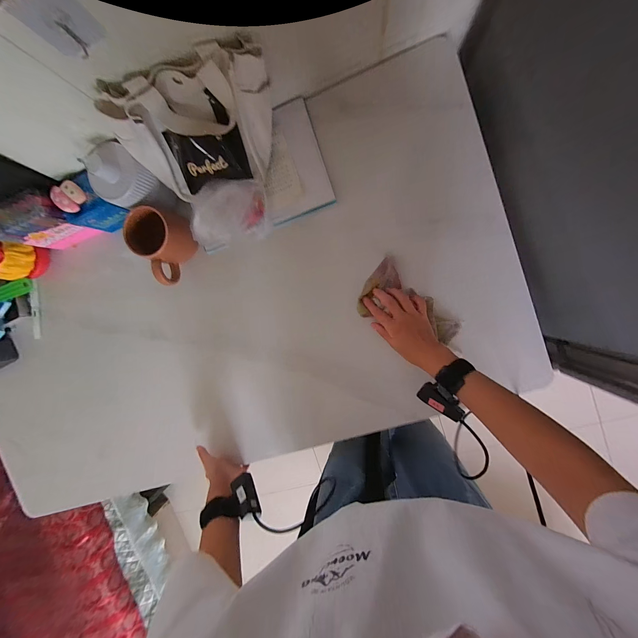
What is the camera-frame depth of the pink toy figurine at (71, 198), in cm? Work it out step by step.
Edges: (53, 186), (79, 211)
Real size parallel to the image plane ~ 6.0 cm
Apparent size = sqrt((79 - 53)**2 + (211 - 186)**2) = 36 px
Focal length ~ 270 px
Depth = focal length * real size / apparent size = 270 * 6.0 / 36 = 45.0 cm
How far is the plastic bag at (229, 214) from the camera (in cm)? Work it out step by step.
Edges: (191, 218), (268, 218)
Real size parallel to the image plane ~ 12.8 cm
Apparent size = 268 - 191 = 77 px
Depth = focal length * real size / apparent size = 270 * 12.8 / 77 = 44.9 cm
